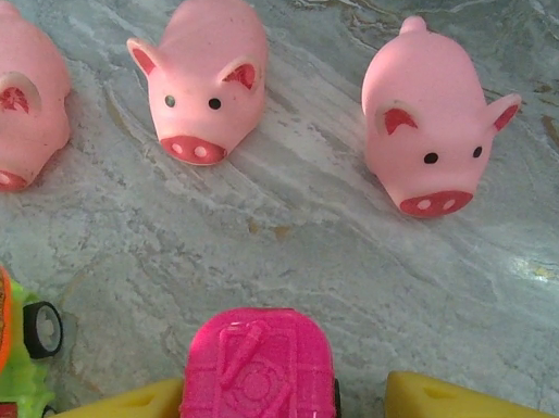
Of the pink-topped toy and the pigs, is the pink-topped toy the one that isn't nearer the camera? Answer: no
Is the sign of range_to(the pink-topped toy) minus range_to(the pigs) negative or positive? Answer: negative
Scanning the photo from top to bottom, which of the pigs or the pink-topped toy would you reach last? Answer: the pink-topped toy
